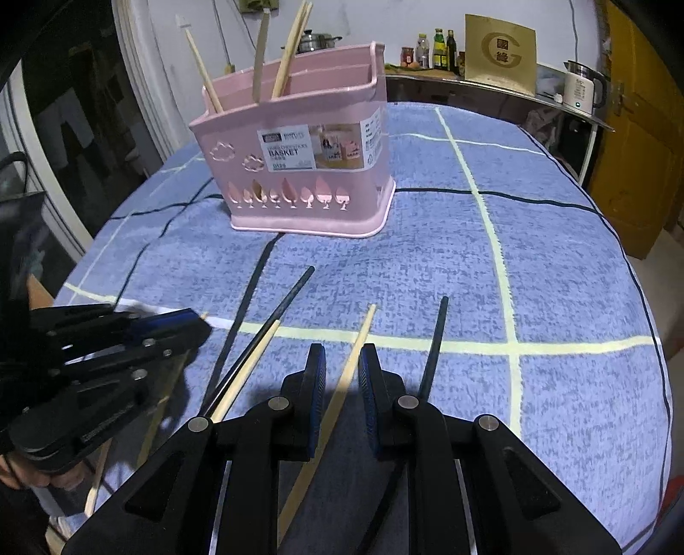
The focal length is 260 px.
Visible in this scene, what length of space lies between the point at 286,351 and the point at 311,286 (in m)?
0.047

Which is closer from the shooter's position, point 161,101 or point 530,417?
point 530,417

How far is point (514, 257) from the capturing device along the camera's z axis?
6.23 inches

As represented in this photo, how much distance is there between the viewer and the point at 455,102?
1.007m

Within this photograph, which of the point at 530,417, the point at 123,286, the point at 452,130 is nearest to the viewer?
the point at 530,417

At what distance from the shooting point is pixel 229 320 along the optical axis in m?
0.163

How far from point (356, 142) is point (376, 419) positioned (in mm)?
145

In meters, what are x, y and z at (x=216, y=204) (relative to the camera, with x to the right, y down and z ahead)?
(-0.140, -0.093, 0.264)

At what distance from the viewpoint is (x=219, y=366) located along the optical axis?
0.142 metres

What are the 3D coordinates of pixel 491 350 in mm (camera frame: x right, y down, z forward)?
(82, 35, 123)

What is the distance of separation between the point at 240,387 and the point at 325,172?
144 millimetres

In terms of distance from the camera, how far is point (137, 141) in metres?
1.231

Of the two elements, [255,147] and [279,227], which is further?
[279,227]

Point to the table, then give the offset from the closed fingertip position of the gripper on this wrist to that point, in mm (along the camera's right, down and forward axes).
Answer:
(555, 264), offset (160, -53, 18)

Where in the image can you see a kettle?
[583,88]

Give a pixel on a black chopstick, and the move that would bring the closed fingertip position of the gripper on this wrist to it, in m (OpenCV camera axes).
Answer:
(433, 345), offset (0.049, -0.005, 0.003)

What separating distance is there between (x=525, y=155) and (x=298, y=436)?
0.405 m

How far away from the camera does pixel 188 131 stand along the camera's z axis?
35.11 inches

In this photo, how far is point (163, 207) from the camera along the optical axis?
30.0cm

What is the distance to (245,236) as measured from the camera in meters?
0.215
